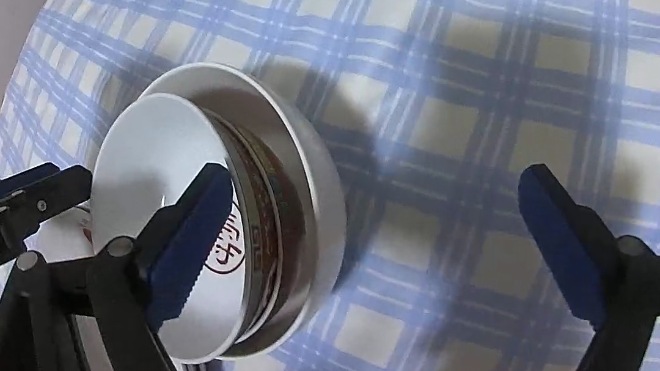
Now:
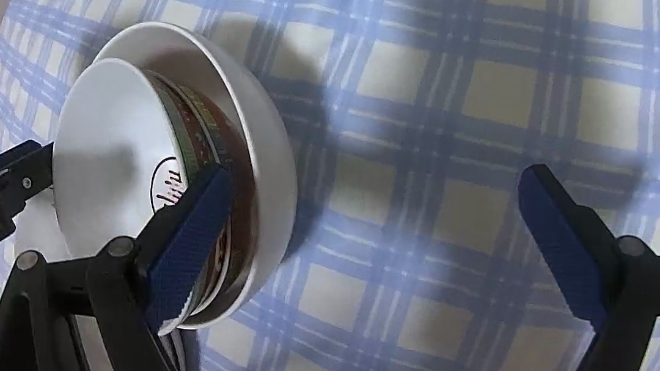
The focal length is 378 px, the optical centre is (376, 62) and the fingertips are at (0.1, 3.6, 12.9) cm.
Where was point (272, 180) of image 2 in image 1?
[327, 224]
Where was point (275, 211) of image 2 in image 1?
[327, 254]
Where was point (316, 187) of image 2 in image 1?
[362, 232]
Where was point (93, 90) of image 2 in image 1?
[143, 122]
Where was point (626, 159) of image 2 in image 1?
[651, 214]
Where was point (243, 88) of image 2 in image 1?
[299, 132]
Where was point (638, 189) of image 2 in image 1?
out of view
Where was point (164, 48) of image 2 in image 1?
[215, 86]
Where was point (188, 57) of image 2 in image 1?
[240, 96]
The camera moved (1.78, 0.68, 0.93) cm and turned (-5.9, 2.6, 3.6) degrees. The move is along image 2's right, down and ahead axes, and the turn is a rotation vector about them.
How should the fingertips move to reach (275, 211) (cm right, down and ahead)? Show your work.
Same point in image 1: (327, 254)
Lens distortion: too large to triangulate
Estimated depth ≈ 12.7 cm
Right of the camera ≈ -3.7 cm
Down from the camera ≈ 5.5 cm
From the fingertips = (right, down, depth) - fingertips = (-3.7, 5.5, 12.7) - (0.1, 3.6, 12.9) = (-3.8, 1.9, -0.2) cm
Between the fingers? maybe
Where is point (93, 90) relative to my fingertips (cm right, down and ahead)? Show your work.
Same point in image 1: (143, 122)
Lens distortion: too large to triangulate
Estimated depth ≈ 13.7 cm
Right of the camera ≈ -13.0 cm
Down from the camera ≈ 1.3 cm
From the fingertips = (right, down, depth) - fingertips = (-13.0, 1.3, 13.7) - (0.1, 3.6, 12.9) = (-13.1, -2.3, 0.8) cm
Between the fingers? no
